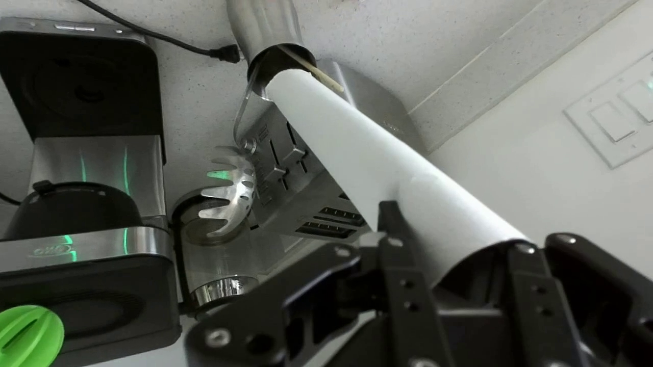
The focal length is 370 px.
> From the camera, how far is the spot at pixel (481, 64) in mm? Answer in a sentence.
The z-distance from the camera to the spot at pixel (481, 64) is 714 mm.
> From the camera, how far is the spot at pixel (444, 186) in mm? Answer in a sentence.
The z-distance from the camera to the spot at pixel (444, 186) is 150 mm.
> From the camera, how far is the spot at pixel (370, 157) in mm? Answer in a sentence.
The z-distance from the camera to the spot at pixel (370, 157) is 182 mm.
